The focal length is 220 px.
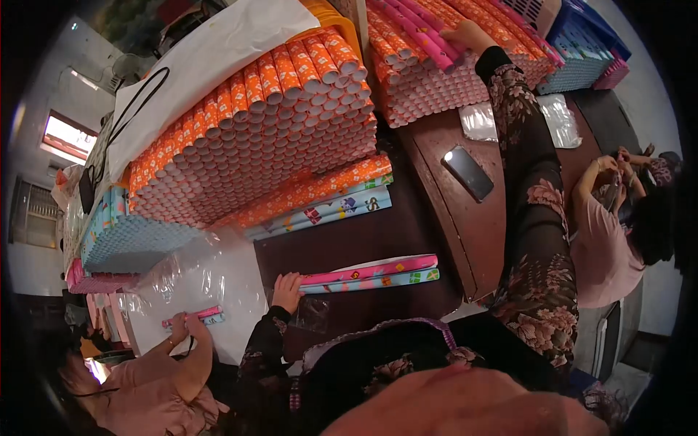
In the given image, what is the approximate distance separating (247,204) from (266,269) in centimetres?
21.9

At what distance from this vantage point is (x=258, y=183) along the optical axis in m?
0.544

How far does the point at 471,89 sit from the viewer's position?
487 mm

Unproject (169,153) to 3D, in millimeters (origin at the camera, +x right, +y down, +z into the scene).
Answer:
(-331, -120, 301)

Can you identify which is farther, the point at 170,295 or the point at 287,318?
the point at 170,295

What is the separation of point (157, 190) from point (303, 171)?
14.93 inches

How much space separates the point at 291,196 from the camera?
58.8 centimetres

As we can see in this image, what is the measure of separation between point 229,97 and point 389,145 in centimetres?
51.6

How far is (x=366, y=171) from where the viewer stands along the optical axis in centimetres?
58.1

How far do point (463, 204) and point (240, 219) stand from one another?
62.7 cm

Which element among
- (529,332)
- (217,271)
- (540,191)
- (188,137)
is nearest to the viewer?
(529,332)

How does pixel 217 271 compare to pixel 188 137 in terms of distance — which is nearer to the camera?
pixel 188 137

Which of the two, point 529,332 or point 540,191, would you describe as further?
point 540,191

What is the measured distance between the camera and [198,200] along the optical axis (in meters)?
0.487

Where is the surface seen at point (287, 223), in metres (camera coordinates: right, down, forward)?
(-0.180, 0.013, 0.643)

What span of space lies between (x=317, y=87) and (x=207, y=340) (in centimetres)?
86.8

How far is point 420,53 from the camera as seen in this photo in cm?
33.7

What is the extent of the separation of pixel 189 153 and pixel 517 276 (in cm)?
51.1

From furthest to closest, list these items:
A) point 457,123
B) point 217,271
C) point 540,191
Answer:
point 217,271 → point 457,123 → point 540,191

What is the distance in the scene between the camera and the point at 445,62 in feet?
0.998

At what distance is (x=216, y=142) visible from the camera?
329 millimetres

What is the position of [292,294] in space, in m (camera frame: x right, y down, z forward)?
(-0.164, 0.222, 0.613)

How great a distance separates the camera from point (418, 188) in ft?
2.228
